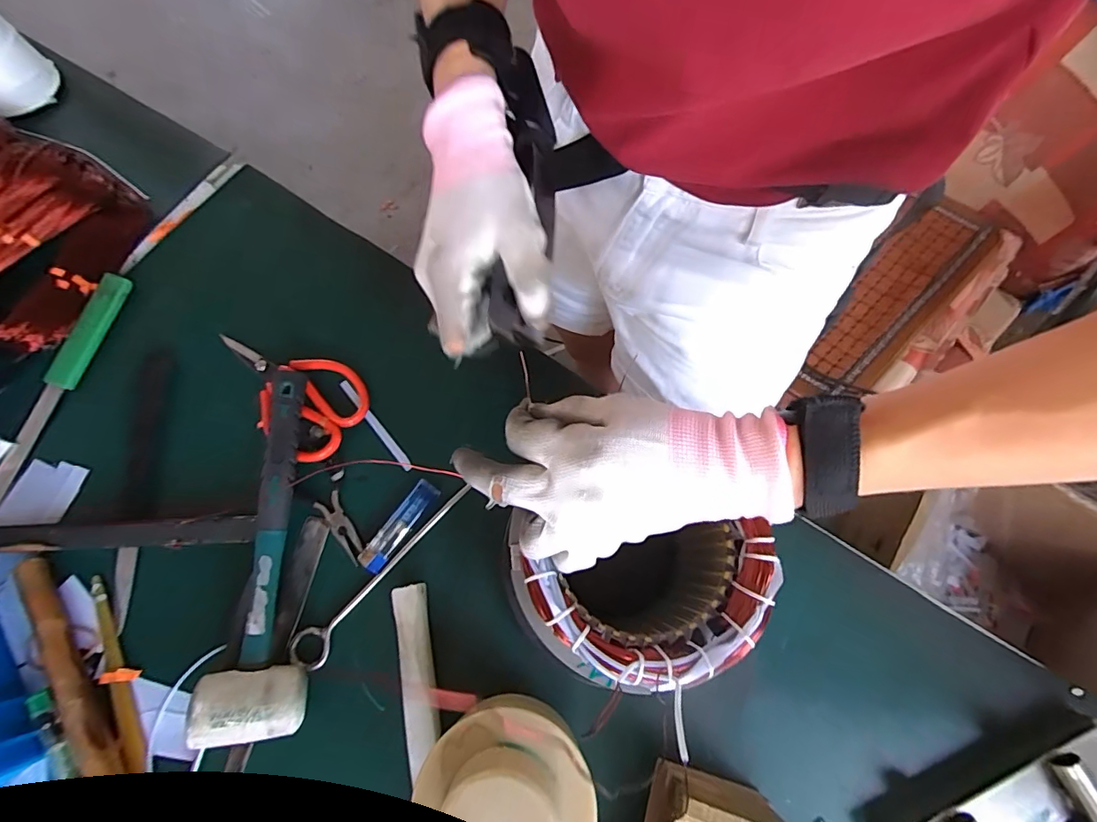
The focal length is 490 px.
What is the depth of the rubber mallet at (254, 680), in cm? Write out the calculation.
Edges: (302, 372), (211, 748)
Real size across the view ≈ 31.2 cm
Apparent size = sqrt((302 - 211)^2 + (748 - 372)^2) = 387 px
Depth = focal length * real size / apparent size = 490 * 31.2 / 387 = 39.5 cm
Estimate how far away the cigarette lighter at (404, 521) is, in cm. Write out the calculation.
Edges: (432, 484), (364, 569)
Real size across the view ≈ 9.4 cm
Apparent size = sqrt((432 - 364)^2 + (569 - 484)^2) = 109 px
Depth = focal length * real size / apparent size = 490 * 9.4 / 109 = 42.3 cm
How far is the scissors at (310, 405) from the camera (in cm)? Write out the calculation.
Edges: (219, 335), (341, 437)
Real size across the view ≈ 14.7 cm
Apparent size = sqrt((341 - 219)^2 + (437 - 335)^2) = 159 px
Depth = focal length * real size / apparent size = 490 * 14.7 / 159 = 45.3 cm
